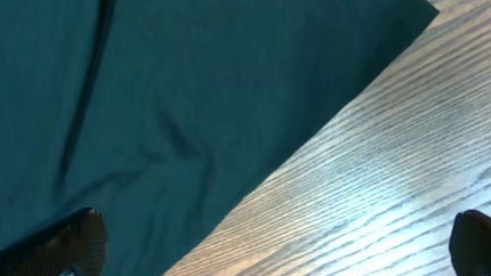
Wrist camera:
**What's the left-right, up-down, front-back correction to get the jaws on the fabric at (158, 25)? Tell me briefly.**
8.4 centimeters left, 0.7 centimeters up and 17.9 centimeters forward in the hand's frame.

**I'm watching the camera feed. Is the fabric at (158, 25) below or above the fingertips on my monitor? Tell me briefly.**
The fabric at (158, 25) appears above the fingertips in the 2D image.

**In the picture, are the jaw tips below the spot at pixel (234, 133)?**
Yes.

